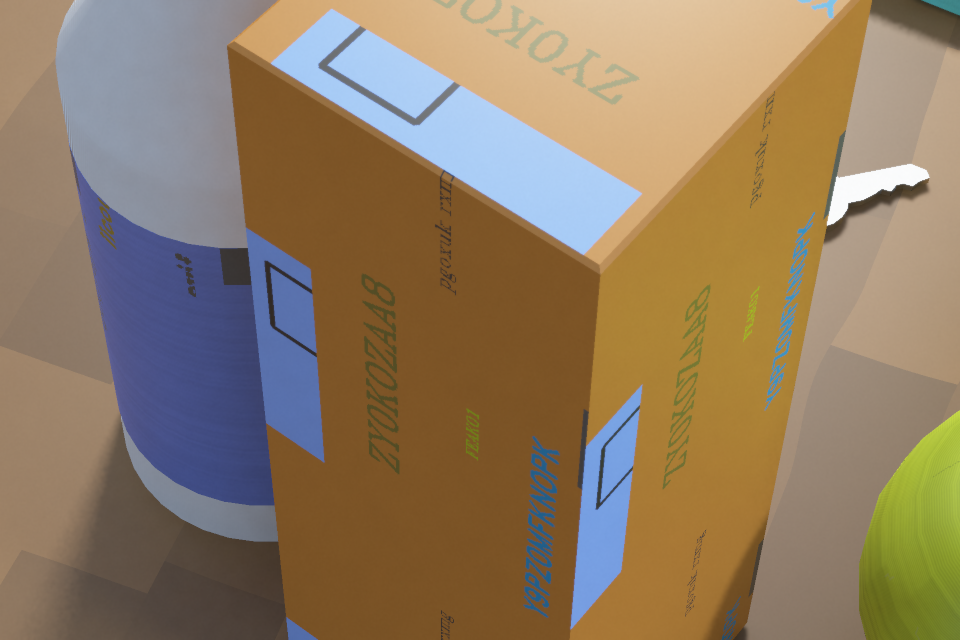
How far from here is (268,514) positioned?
1.748ft

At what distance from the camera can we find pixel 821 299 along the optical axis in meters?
0.582

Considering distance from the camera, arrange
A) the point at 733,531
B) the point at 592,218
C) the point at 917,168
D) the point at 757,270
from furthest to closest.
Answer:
the point at 917,168 → the point at 733,531 → the point at 757,270 → the point at 592,218

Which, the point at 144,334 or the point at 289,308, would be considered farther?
the point at 144,334

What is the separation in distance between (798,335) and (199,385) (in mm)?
125

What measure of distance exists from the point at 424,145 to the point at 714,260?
53 millimetres

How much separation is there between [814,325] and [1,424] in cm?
18.8

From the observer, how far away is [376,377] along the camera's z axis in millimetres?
404

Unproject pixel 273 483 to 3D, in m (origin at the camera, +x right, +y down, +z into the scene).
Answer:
(-0.038, 0.030, 0.460)

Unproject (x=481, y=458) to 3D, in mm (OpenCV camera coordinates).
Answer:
(0, 22, 399)

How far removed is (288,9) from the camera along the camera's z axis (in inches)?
14.46

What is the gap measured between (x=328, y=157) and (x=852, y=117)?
10.84 inches

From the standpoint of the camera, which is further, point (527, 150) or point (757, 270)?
point (757, 270)

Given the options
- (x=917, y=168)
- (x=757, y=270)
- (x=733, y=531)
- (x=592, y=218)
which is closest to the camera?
(x=592, y=218)

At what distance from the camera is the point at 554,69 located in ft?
1.184

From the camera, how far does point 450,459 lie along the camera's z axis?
407 mm

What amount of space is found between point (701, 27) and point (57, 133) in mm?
279

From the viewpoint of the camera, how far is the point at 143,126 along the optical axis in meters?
0.442

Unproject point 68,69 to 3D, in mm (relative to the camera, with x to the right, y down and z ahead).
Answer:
(-75, -46, 454)

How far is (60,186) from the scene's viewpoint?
0.600m

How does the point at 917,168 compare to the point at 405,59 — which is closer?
the point at 405,59

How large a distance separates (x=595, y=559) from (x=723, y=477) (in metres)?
0.049

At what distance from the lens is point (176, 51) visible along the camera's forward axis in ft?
1.426
